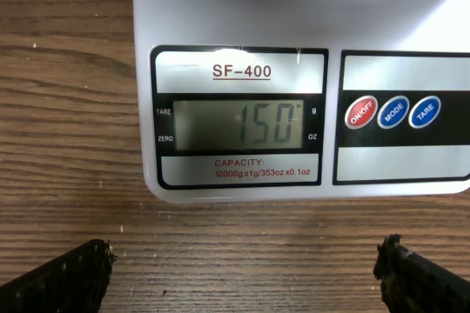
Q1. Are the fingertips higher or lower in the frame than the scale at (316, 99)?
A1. lower

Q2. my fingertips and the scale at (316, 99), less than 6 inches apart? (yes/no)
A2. yes

